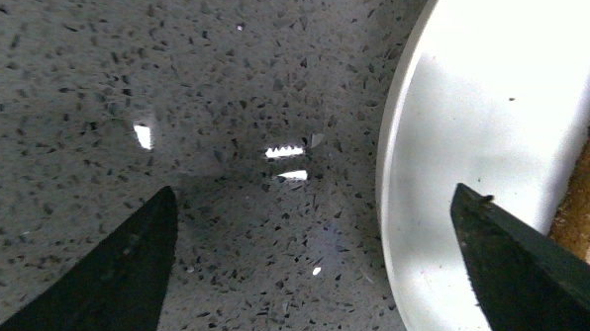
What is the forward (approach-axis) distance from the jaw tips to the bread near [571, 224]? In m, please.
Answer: Only counting the approach direction, the bread near [571, 224] is forward of the fingertip plane by 0.011 m.
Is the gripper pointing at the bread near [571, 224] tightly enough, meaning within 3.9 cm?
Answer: No.
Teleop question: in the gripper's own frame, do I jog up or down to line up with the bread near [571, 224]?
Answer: For pointing at the bread near [571, 224], the required vertical shift in the gripper's own frame is down.
